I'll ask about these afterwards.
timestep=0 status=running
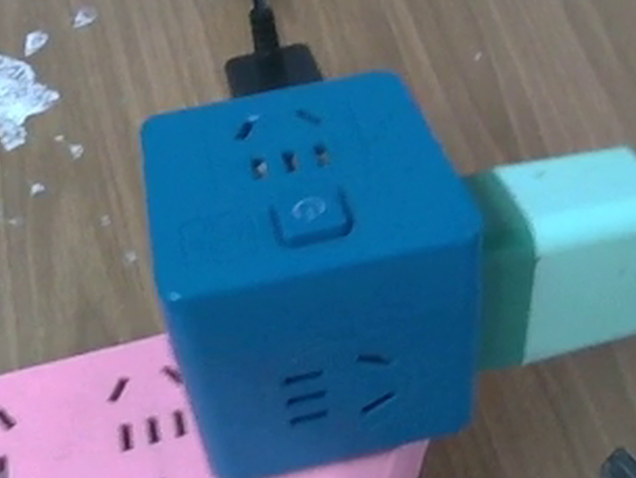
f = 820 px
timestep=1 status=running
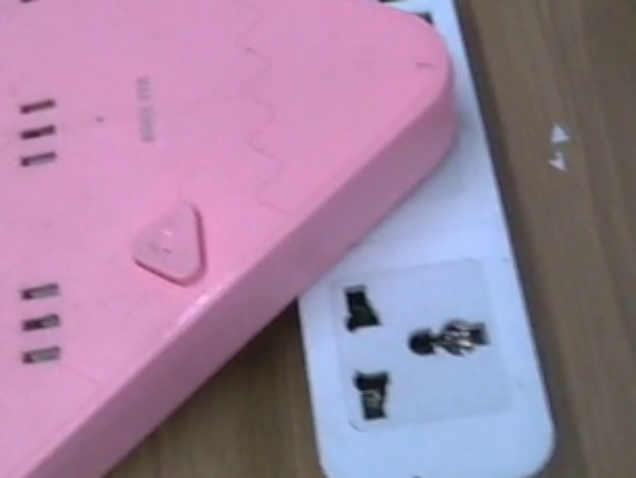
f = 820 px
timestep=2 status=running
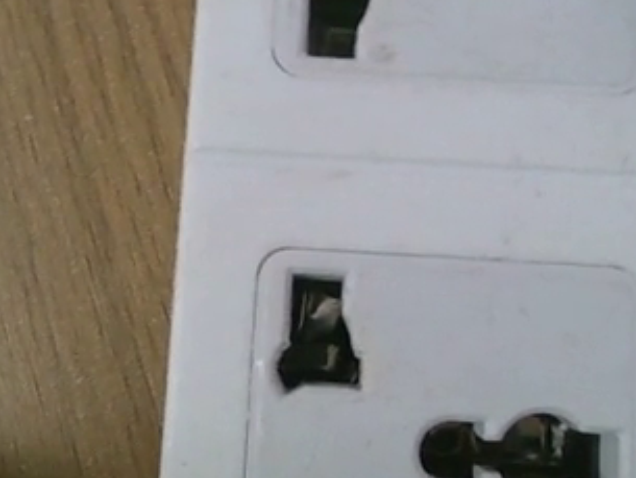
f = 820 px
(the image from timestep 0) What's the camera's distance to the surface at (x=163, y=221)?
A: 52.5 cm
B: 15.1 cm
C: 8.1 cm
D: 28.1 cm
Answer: B
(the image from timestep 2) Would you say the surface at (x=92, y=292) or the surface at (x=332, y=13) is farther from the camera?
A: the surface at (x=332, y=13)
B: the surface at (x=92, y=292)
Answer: B
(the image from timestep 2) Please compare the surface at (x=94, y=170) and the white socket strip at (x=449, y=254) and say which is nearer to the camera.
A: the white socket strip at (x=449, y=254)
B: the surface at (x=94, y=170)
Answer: A
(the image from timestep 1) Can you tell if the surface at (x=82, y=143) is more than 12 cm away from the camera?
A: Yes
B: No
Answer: A
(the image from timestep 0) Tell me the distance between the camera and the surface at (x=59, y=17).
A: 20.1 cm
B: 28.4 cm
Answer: B
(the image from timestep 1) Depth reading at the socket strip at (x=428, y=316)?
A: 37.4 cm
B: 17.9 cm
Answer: B
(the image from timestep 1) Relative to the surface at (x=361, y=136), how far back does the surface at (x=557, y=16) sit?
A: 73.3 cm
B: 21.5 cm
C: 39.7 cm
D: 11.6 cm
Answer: D
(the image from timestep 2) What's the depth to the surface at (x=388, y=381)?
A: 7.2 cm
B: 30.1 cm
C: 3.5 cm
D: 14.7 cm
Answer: A
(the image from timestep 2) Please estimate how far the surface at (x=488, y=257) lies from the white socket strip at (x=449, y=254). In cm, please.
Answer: 0.4 cm
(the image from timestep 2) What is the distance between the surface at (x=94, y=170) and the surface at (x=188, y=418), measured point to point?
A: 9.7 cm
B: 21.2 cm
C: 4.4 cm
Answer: C
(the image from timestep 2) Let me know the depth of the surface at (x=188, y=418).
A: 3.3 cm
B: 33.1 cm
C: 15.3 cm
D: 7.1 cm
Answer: D
